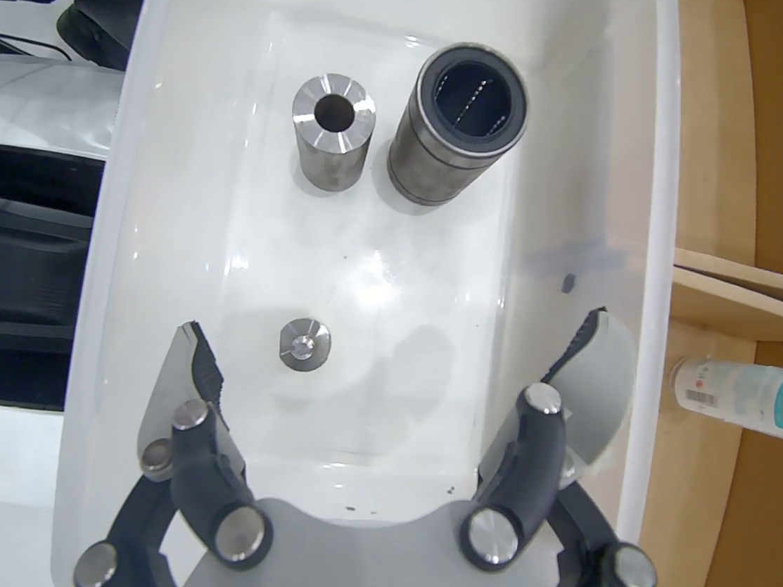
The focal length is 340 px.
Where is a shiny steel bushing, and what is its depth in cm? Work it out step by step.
Position in the image: (332, 109)
Endpoints: (295, 132), (372, 132)
Span in pixels = 372 - 295 = 77 px
Actual span ~ 3.5 cm
Distance = focal length * actual span / span in pixels = 340 * 3.5 / 77 = 15.5 cm
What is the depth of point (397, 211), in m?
0.208
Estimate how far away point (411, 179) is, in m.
0.183
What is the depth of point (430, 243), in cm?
21.2
